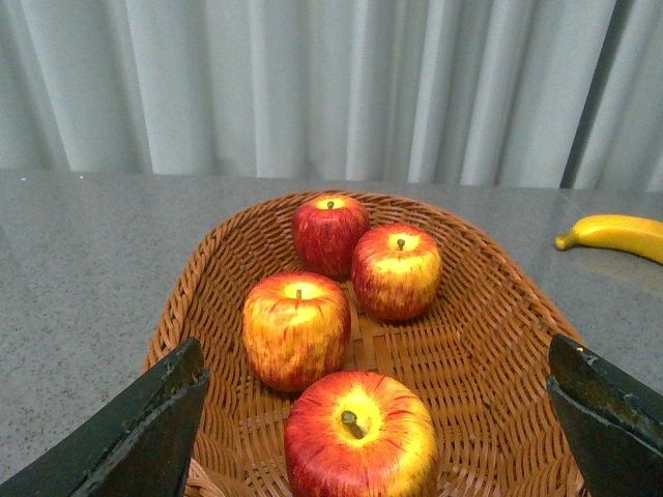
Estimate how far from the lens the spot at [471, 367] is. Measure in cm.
About 28.9 cm from the camera.
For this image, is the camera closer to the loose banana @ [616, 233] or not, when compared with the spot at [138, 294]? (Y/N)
N.
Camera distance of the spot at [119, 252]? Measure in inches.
Around 17.4 in.
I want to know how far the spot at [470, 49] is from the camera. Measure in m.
Depth: 0.582 m.
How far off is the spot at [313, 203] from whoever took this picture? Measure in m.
About 0.365 m from the camera.
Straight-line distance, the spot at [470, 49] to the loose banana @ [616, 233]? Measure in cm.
31.9 cm or so.
